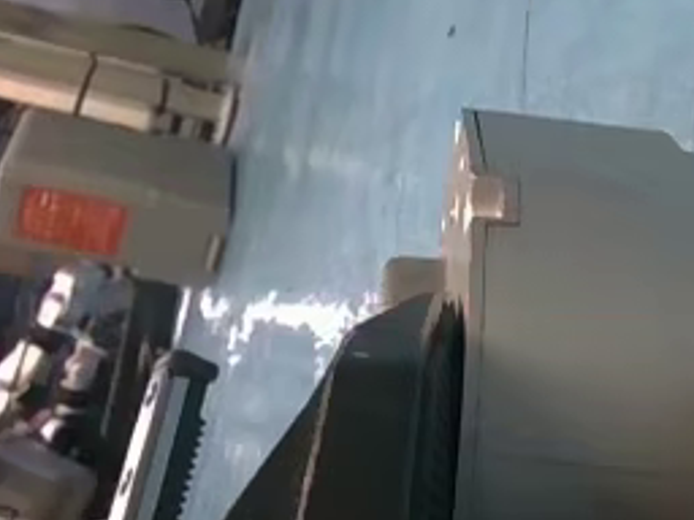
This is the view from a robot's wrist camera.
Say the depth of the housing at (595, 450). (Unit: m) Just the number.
0.087

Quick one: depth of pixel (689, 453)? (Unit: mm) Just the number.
87

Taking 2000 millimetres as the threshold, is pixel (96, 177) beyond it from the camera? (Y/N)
N

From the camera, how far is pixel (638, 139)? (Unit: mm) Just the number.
118

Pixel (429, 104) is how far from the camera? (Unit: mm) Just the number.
323

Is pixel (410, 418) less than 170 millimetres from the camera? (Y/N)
Y

